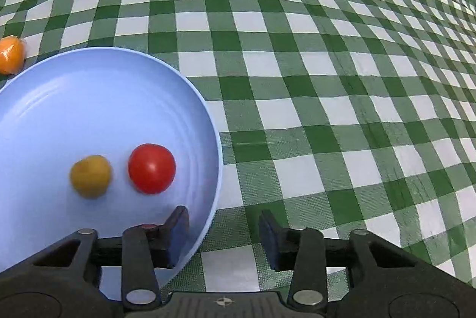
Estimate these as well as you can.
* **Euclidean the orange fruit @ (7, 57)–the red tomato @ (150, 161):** 20.1 centimeters
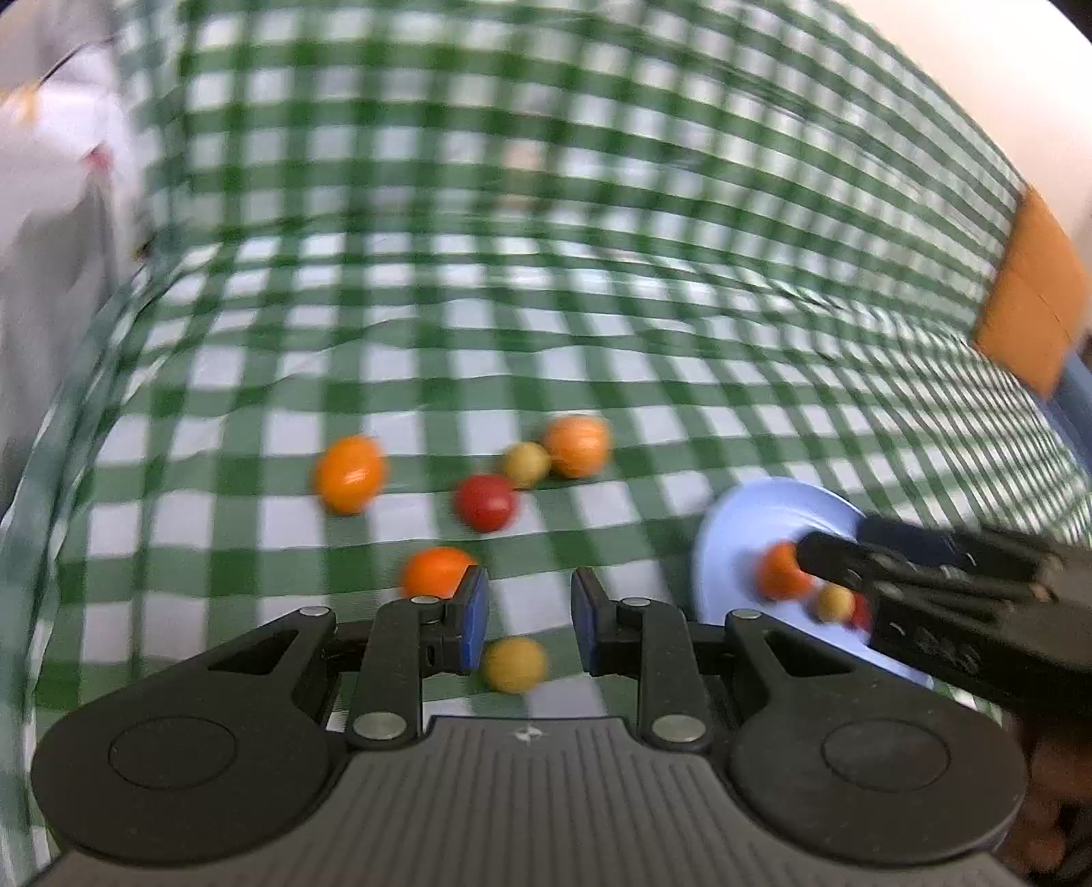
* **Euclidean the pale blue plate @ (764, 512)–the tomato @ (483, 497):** 19.0 centimeters
